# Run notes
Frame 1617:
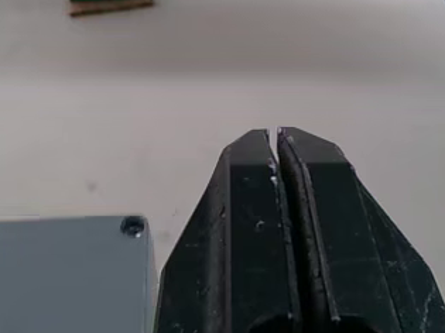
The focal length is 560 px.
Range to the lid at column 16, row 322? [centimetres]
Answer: 15.3 cm
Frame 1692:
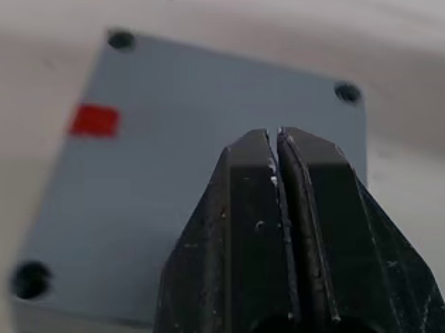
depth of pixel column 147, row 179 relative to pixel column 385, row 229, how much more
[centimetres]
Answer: 5.3 cm
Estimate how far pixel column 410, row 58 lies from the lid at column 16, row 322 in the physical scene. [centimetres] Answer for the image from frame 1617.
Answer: 24.2 cm
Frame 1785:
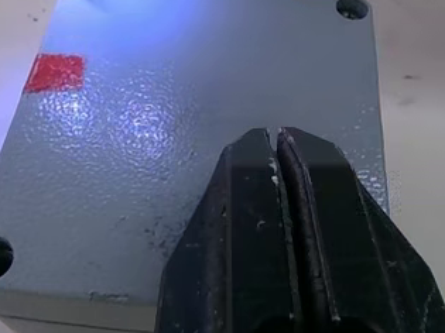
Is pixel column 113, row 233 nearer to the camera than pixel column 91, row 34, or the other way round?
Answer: Pixel column 113, row 233
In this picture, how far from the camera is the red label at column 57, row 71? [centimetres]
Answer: 11.2 cm
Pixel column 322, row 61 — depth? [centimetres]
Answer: 11.8 cm
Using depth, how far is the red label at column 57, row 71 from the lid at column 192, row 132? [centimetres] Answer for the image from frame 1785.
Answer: 3.1 cm
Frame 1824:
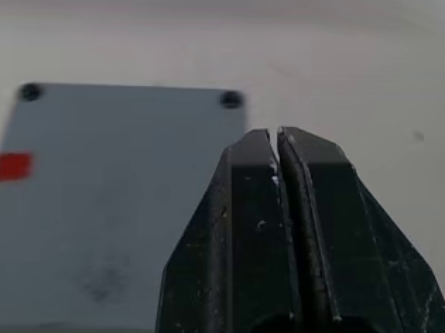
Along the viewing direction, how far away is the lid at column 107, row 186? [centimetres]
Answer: 15.0 cm
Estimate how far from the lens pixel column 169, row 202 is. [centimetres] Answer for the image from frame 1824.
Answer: 14.9 cm
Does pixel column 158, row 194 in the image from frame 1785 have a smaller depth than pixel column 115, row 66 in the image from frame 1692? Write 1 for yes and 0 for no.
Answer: 1
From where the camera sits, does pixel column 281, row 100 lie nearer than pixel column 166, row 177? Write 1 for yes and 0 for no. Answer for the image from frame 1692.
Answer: 0
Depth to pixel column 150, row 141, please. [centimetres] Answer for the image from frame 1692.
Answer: 12.8 cm
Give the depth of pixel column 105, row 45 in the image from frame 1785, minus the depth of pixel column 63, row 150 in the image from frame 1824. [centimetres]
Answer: -4.0 cm
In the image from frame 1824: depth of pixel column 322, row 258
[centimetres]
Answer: 6.5 cm
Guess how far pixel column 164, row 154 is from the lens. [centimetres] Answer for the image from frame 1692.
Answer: 12.7 cm
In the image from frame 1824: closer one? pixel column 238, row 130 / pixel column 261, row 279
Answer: Pixel column 261, row 279
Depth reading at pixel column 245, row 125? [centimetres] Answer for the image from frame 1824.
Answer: 16.7 cm
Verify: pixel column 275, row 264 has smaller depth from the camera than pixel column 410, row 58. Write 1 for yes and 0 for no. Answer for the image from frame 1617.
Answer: 1
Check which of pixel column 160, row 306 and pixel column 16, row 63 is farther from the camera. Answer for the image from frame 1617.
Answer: Pixel column 16, row 63
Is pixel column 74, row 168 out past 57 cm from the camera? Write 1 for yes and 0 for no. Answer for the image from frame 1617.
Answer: 0
